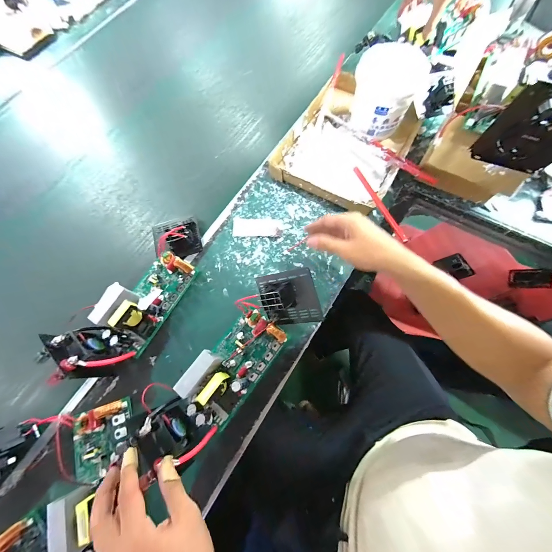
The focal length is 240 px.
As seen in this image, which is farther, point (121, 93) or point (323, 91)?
point (121, 93)

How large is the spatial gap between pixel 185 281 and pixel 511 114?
0.517 m

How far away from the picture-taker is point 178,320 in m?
0.446

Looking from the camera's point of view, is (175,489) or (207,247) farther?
(207,247)

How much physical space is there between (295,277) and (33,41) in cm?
119.1

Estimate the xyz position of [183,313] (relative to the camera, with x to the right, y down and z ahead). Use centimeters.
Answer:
(-17.1, 6.8, 45.0)

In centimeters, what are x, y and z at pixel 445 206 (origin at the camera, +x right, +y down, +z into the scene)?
(34.3, -14.0, 49.4)

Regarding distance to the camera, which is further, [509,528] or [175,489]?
[175,489]

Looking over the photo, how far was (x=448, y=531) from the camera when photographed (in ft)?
0.759

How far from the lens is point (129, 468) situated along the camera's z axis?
0.843 ft

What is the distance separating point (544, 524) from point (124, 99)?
5.904 feet

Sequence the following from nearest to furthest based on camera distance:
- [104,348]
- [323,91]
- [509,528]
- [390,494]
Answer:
[509,528]
[390,494]
[104,348]
[323,91]

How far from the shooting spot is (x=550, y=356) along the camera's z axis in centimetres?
27.7

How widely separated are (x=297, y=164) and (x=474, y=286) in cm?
82.4

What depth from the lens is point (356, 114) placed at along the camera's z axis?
535 mm

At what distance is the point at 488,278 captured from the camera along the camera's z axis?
853 millimetres

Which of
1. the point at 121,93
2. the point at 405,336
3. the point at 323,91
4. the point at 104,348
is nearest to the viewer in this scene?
the point at 104,348

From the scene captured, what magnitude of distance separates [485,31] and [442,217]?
50.7 centimetres

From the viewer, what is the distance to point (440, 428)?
0.433m

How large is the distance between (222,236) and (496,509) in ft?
1.652

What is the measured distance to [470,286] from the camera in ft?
2.994

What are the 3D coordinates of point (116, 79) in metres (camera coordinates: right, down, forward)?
(-0.743, -0.916, 1.141)

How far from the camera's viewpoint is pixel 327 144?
21.64 inches
